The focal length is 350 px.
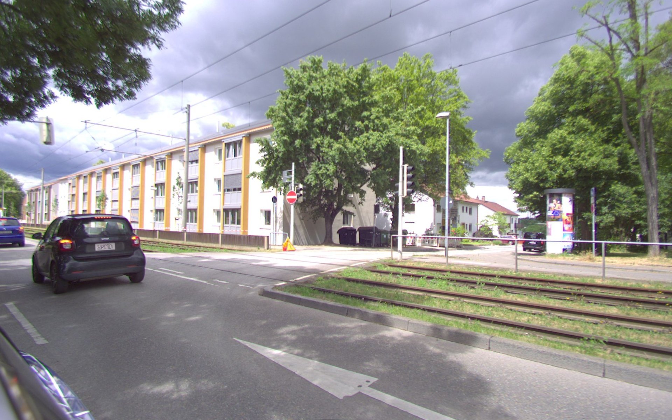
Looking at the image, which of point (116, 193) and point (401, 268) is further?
point (116, 193)

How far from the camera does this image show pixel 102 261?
22.4ft

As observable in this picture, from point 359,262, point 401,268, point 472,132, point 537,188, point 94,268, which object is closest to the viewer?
point 94,268

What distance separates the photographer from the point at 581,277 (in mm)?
8997

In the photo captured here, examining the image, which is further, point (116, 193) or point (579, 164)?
point (116, 193)

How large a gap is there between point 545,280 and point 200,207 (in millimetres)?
28203

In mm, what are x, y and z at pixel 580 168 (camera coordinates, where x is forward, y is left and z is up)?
(21972, -15682, 2468)

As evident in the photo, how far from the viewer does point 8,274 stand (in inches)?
358

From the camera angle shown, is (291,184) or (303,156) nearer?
(291,184)

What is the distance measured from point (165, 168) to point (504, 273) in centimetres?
3697

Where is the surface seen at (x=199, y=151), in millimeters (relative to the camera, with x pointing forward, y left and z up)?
(31249, 11753, 5023)

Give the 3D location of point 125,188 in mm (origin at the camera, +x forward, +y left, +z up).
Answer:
(44264, 25990, 2570)

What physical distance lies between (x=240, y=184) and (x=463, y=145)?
833 inches

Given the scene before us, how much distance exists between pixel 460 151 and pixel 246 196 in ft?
64.3

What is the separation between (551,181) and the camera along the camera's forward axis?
72.8ft

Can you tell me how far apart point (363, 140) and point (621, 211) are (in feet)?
51.1

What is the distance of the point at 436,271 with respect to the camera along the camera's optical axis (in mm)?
10530

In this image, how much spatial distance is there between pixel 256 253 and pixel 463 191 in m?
24.7

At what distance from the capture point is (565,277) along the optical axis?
9100 mm

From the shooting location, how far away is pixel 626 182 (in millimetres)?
21345

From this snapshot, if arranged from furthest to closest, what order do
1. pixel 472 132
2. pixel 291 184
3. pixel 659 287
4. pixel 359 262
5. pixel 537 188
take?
pixel 472 132 → pixel 537 188 → pixel 291 184 → pixel 359 262 → pixel 659 287

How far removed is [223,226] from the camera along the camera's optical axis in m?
28.4

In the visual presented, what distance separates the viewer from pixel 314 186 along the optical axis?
20.6 meters
